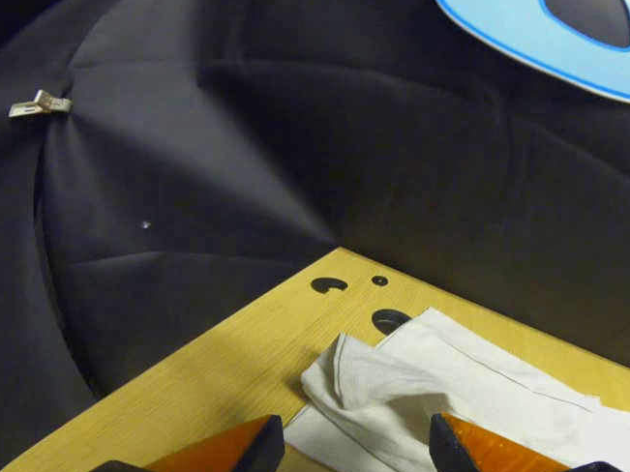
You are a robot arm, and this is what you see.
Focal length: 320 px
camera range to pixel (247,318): 11.6 inches
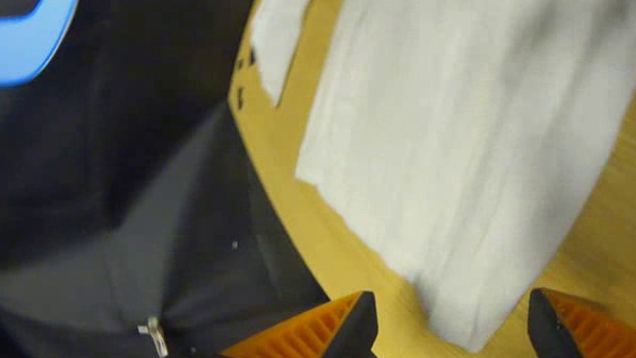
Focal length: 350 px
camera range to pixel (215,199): 27.7 inches
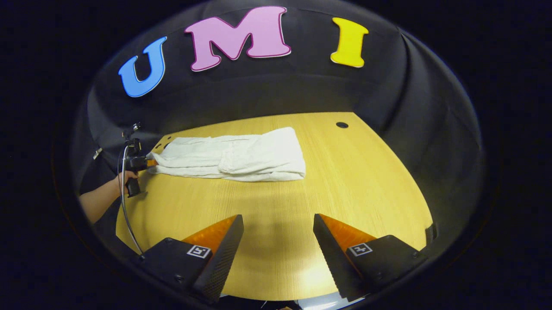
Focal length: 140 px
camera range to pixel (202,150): 19.0 inches
